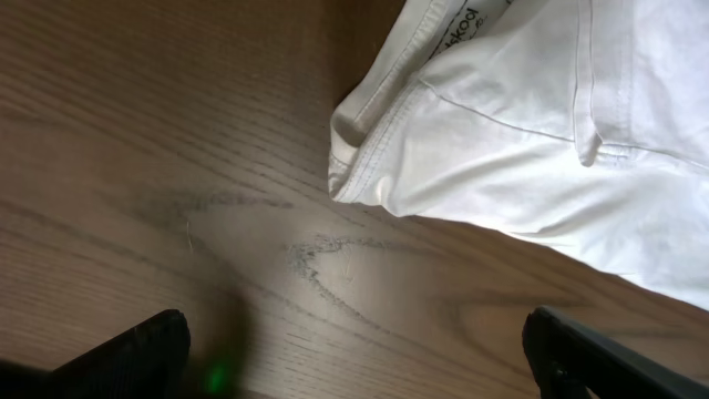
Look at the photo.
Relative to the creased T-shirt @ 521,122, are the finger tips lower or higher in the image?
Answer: Lower
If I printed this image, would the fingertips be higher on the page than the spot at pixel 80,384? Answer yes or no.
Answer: Yes
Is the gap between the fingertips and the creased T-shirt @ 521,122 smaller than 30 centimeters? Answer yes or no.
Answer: Yes
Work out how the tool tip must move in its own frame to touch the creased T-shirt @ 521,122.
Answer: Right by 9.2 centimeters / up by 2.3 centimeters / forward by 12.7 centimeters
